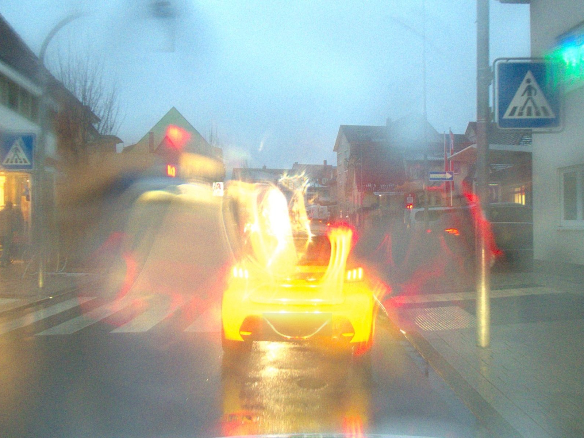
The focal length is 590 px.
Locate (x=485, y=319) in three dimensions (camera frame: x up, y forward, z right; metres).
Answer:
(-1.36, 8.37, 2.76)

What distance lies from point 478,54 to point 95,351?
18.0 ft

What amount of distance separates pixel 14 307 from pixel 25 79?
16.9 m

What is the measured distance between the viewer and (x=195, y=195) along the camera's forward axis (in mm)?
42976

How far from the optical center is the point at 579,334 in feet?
22.8

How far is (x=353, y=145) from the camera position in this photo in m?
64.4

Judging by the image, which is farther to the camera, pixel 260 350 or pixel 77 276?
pixel 77 276

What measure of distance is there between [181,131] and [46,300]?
60.0 meters

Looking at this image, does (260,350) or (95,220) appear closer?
(260,350)

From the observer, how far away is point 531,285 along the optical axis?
37.8 ft

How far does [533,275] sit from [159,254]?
49.5 feet

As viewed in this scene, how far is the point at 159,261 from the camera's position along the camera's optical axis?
23.7m

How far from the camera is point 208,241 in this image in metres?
30.9

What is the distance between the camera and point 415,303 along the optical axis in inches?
402

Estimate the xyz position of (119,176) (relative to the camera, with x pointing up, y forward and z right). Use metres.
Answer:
(2.39, 35.10, -10.19)

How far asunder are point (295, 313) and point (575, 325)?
3.71 meters

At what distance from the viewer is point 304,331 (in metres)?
5.93

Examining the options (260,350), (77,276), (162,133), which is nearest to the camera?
(260,350)

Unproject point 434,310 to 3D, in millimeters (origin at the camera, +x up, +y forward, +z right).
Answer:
(-1421, 9533, 2306)

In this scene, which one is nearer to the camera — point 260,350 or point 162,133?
point 260,350

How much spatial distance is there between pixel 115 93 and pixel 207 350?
535 inches

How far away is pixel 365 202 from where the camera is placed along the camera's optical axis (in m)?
60.7

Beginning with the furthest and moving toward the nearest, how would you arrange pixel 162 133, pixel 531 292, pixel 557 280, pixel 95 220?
pixel 162 133, pixel 95 220, pixel 557 280, pixel 531 292
